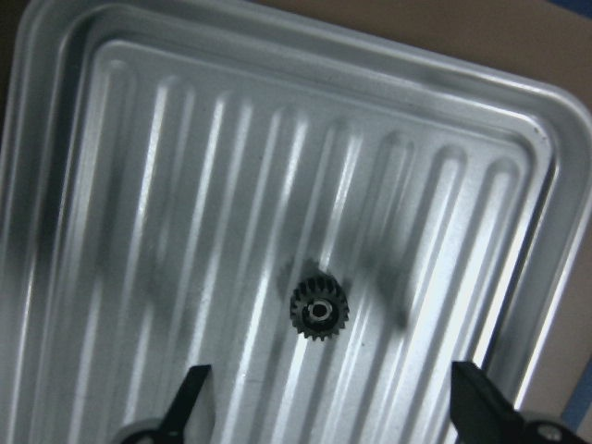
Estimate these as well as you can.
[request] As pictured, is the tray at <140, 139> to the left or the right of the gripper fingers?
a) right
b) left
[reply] b
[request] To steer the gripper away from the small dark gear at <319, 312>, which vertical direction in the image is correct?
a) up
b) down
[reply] b
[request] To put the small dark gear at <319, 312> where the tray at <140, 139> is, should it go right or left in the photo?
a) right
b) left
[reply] b
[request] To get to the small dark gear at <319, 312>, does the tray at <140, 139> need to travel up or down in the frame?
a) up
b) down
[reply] b
